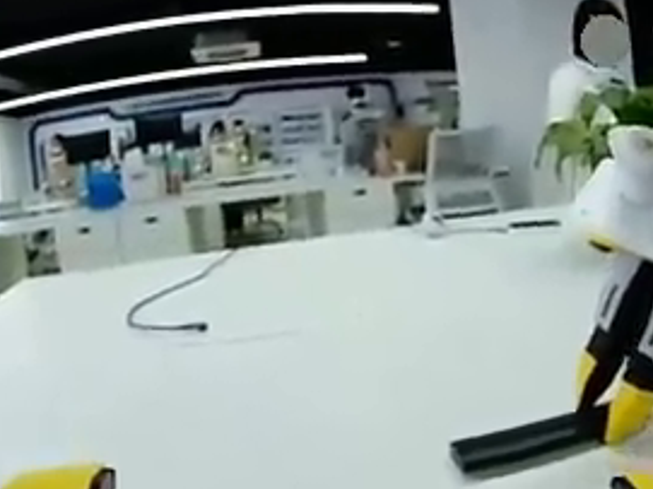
Measured from the camera, the point at (591, 299) is 0.58 meters away.
The camera sees the point at (61, 128) at a depth of 5.27 meters.
The point at (6, 432) lies at roughly 0.40 meters from the camera.
